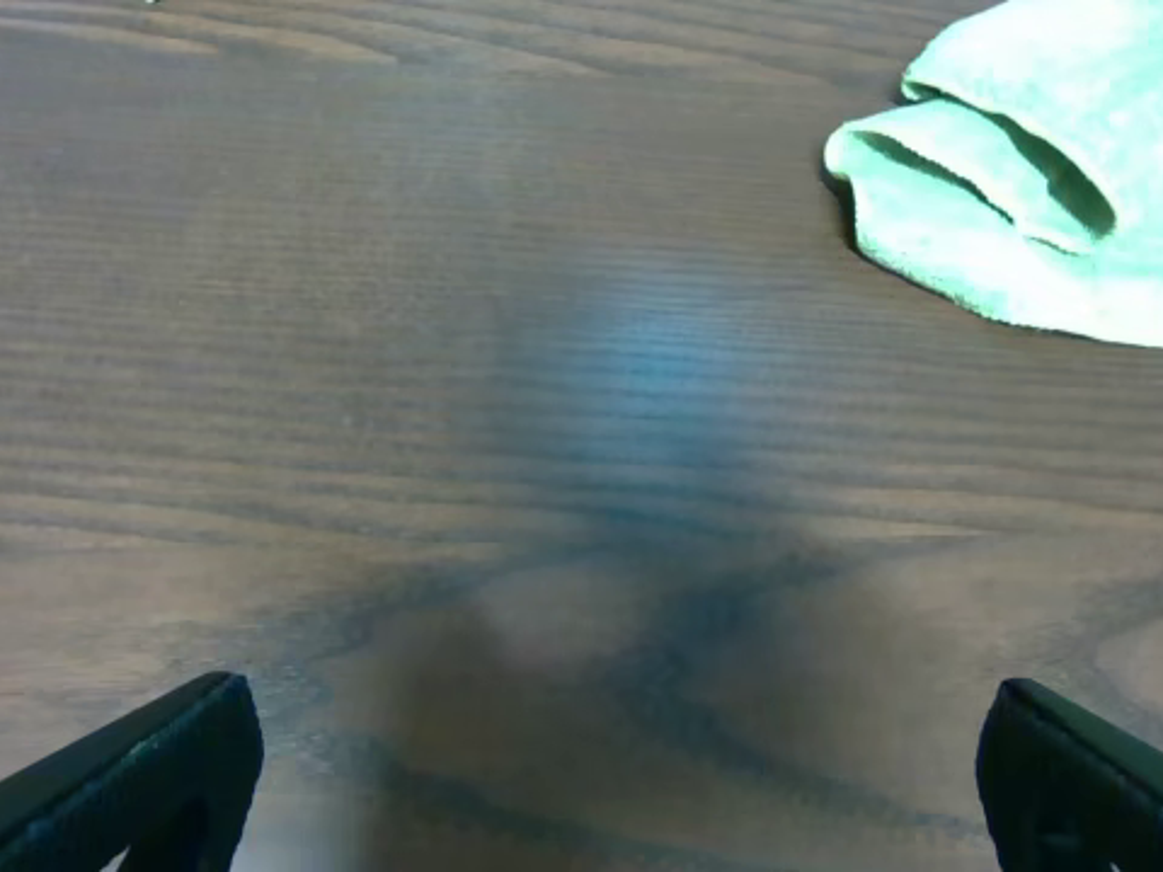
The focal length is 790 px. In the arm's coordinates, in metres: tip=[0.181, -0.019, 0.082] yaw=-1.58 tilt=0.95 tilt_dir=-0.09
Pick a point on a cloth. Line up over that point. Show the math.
Cloth: pixel (1115, 182)
Spot straight below the gripper: (561, 782)
Gap right in the picture ≈ 0.170 m
Gap up in the picture ≈ 0.178 m
Picture right, in the arm's axes = (cos(yaw), sin(yaw)) = (cos(-1.58), sin(-1.58)) = (-0.009, -1.000)
Picture up, in the arm's axes = (-sin(yaw), cos(yaw)) = (1.000, -0.009)
Move = gap right × picture right + gap up × picture up = 0.170 × (-0.009, -1.000) + 0.178 × (1.000, -0.009) = (0.176, -0.172) m
Goal = tip + move = (0.181, -0.019) + (0.176, -0.172) = (0.357, -0.191) m
Length of the move = √(0.176² + (-0.172)²) = 0.246 m
Lined up already (within 0.02 m)? 0.246 ≥ 0.02, so no
